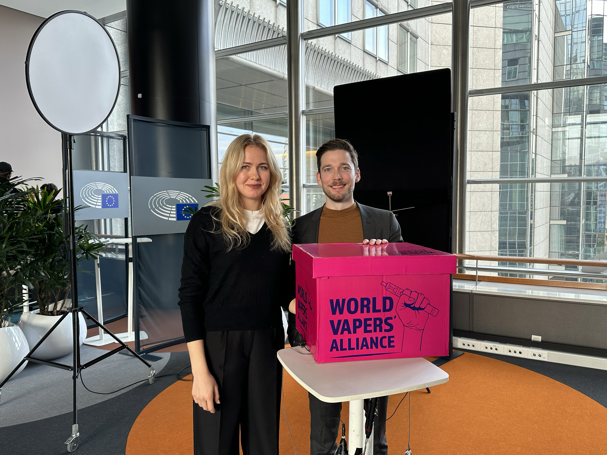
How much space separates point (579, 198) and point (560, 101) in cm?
97

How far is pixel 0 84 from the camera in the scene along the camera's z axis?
6.20 m

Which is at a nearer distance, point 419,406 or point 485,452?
point 485,452

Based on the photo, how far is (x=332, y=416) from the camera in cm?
170

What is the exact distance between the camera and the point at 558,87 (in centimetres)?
424

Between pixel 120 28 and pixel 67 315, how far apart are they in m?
4.93

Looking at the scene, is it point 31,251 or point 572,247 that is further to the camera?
point 572,247

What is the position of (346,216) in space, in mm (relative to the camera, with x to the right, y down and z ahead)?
(179, -46, 1852)

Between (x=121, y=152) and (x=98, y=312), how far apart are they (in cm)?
209

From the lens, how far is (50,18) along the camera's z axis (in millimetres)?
2428

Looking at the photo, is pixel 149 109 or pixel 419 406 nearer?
pixel 419 406

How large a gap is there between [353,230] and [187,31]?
11.5 feet

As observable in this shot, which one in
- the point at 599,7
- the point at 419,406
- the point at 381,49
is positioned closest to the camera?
the point at 419,406

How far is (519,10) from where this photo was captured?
4378 millimetres

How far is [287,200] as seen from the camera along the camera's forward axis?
16.3 ft

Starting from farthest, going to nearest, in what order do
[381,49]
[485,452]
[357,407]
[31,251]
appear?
[381,49]
[31,251]
[485,452]
[357,407]

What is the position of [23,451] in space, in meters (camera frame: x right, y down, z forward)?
(-1.48, 1.19, 2.37)

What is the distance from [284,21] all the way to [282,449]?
16.5 feet

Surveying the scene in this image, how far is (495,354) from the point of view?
3759 mm

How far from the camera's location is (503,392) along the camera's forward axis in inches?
118

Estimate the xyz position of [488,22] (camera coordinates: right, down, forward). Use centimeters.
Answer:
(189, -210, 448)

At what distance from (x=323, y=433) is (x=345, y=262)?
0.90m

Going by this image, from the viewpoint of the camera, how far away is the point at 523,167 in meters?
4.41
